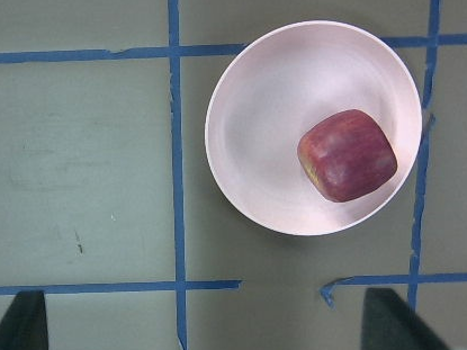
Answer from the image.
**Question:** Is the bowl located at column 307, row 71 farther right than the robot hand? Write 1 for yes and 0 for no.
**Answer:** 1

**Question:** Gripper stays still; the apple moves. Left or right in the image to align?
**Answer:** left

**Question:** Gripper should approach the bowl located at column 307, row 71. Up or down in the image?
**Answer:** up

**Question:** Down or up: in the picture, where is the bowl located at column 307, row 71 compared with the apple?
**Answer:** up

